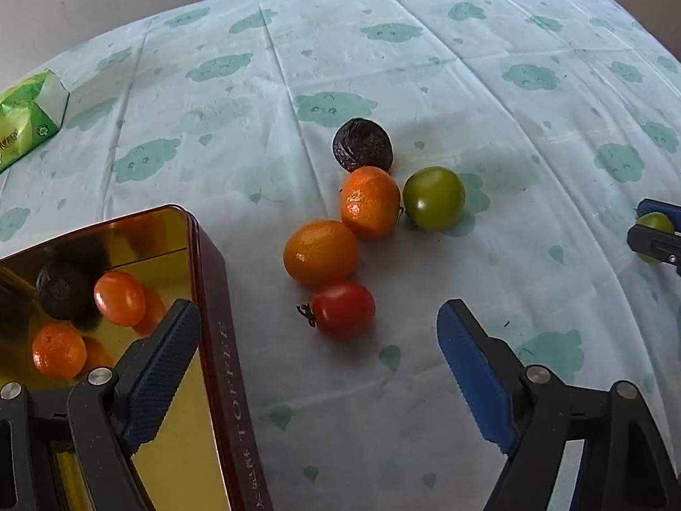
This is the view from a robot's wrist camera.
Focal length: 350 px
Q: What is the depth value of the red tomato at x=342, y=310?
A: Approximately 0.161 m
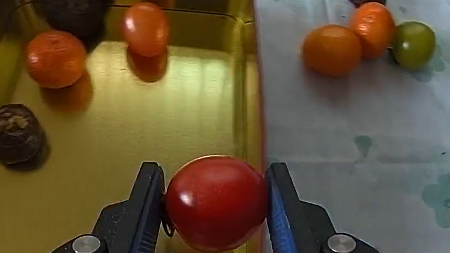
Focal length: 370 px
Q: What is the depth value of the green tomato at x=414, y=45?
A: Approximately 0.242 m
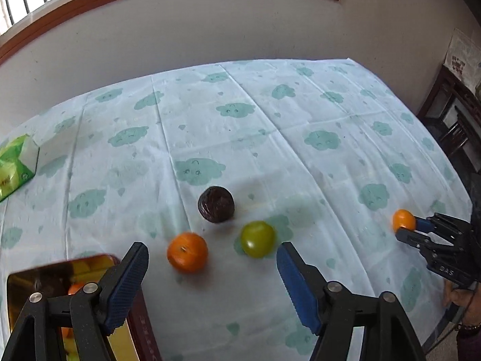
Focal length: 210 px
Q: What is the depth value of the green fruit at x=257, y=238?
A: Approximately 0.187 m
